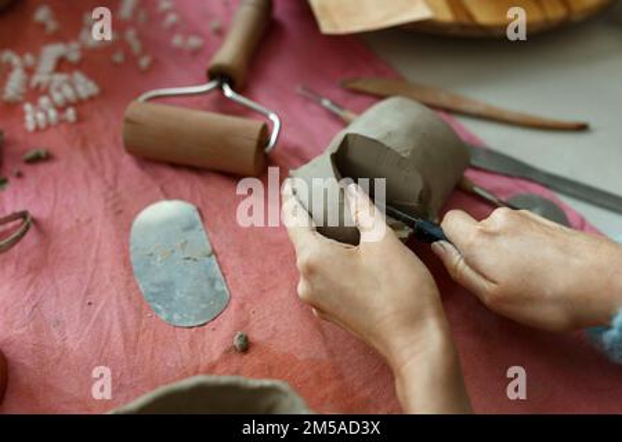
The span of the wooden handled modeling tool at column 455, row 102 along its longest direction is nineteen centimetres.
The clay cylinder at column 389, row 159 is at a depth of sixty-five centimetres.
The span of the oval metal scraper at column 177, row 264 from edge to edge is five centimetres.
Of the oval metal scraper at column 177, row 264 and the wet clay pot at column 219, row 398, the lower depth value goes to the wet clay pot.
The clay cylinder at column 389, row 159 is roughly seven centimetres across.
